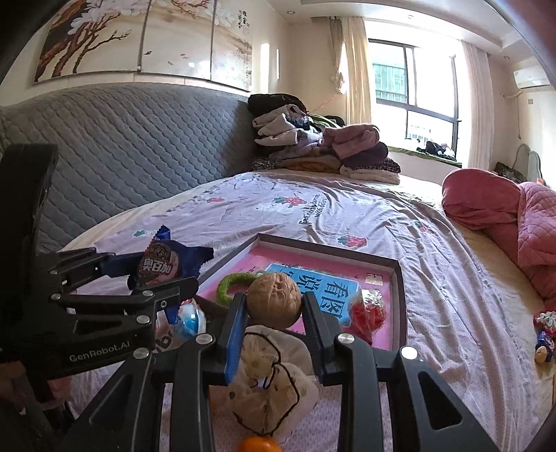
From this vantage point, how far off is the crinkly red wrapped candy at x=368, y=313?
22.6 cm

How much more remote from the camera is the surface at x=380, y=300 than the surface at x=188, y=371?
17.8 cm

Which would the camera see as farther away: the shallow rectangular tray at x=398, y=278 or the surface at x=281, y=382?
the shallow rectangular tray at x=398, y=278

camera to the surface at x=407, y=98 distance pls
228.5 cm

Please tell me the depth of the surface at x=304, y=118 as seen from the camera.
137.3 cm

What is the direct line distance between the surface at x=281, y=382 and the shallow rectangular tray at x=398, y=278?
27.9 cm

